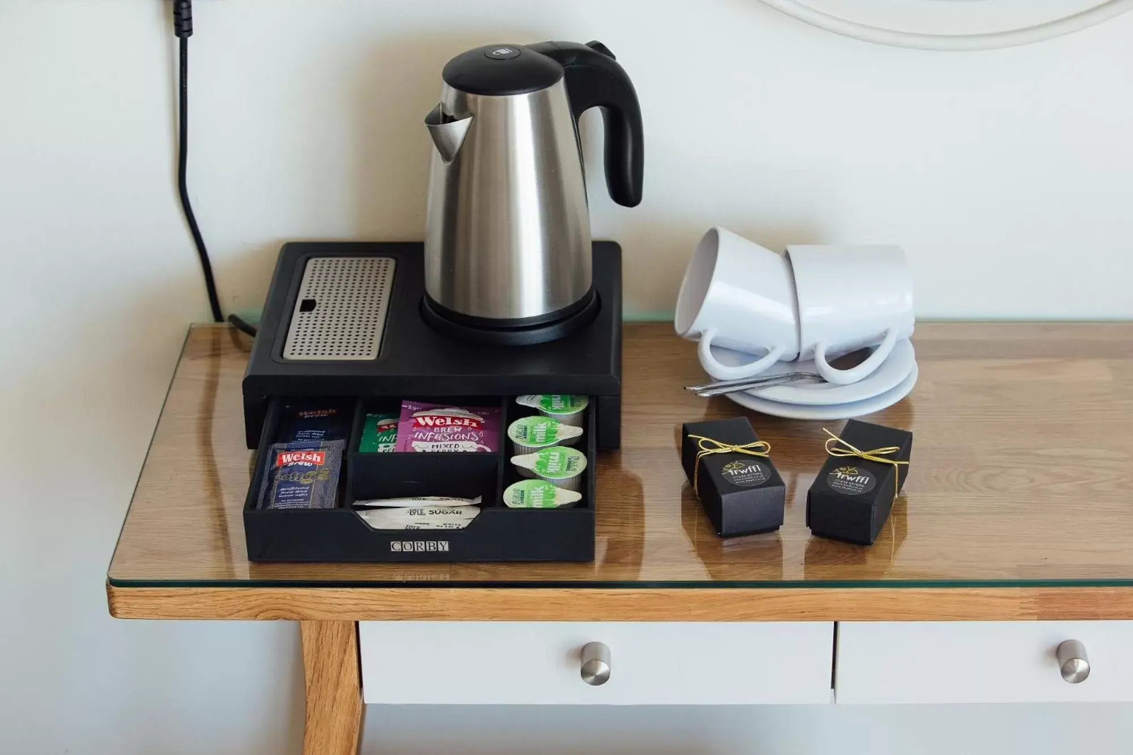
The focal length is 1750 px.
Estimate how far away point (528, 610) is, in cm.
112.4
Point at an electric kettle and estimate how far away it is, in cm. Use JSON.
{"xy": [522, 180], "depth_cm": 118.0}
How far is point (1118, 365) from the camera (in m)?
1.335
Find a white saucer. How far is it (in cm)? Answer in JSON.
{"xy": [827, 390], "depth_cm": 125.8}
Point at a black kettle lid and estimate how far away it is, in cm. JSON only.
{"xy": [501, 71], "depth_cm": 116.6}
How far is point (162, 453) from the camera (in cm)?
123.8
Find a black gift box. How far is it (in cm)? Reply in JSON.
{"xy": [857, 484], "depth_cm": 114.5}
